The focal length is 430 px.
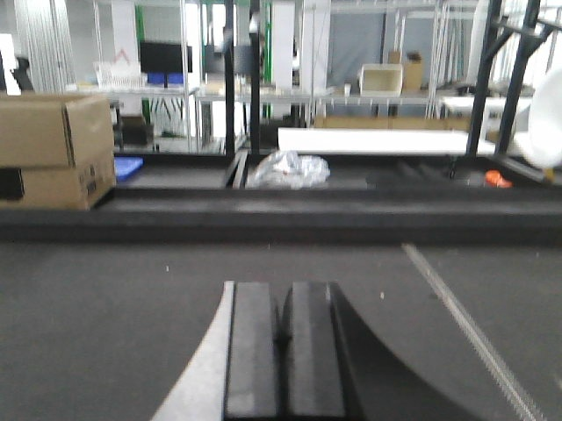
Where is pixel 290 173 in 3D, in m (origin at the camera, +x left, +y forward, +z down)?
(-0.039, 1.619, -0.091)

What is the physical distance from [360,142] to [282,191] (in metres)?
1.107

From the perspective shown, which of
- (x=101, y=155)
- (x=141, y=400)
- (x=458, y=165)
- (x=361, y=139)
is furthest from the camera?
(x=361, y=139)

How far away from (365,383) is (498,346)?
0.651 metres

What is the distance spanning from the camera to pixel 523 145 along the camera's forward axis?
1537mm

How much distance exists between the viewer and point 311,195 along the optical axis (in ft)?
3.821

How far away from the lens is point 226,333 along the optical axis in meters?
0.095

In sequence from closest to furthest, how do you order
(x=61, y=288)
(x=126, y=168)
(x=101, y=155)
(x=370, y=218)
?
(x=61, y=288), (x=370, y=218), (x=101, y=155), (x=126, y=168)

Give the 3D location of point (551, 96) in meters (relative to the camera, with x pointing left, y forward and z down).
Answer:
(-0.911, 1.457, -0.341)

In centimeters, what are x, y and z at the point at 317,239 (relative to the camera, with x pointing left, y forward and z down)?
(-8.1, 93.5, 9.2)

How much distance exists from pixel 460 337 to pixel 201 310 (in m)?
0.398

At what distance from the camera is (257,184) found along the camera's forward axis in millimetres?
1573

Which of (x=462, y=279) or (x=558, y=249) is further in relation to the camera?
(x=558, y=249)

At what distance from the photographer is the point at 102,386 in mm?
546

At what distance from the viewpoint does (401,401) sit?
71 mm

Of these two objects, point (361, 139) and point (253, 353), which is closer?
point (253, 353)

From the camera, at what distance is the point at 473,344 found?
0.629 meters

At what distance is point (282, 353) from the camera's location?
0.089m

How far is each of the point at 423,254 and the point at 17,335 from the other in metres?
0.732

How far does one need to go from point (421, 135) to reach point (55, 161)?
6.300 ft

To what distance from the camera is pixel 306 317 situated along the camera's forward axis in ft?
0.323

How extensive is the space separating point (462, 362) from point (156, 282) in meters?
0.509

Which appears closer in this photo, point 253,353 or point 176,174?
point 253,353
